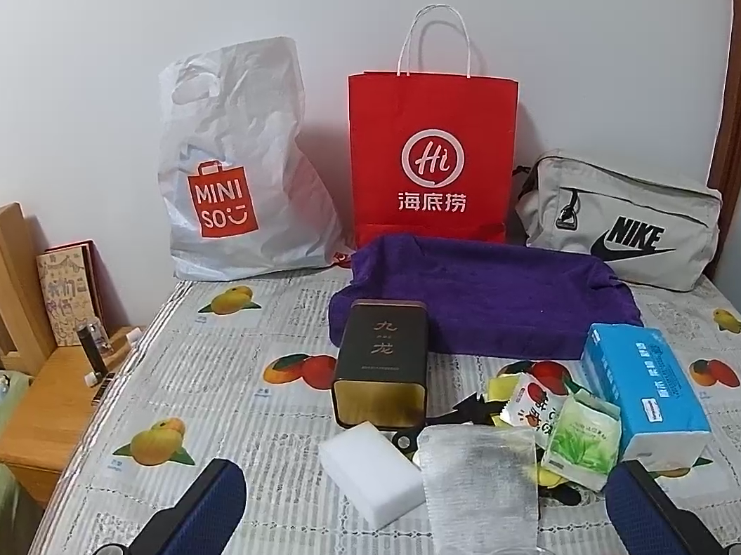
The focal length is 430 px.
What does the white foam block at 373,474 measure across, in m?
about 0.054 meters
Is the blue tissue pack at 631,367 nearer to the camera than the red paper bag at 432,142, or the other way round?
the blue tissue pack
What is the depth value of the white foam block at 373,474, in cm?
about 31.0 centimeters
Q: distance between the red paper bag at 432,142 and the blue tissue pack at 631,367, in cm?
about 38.5 centimeters
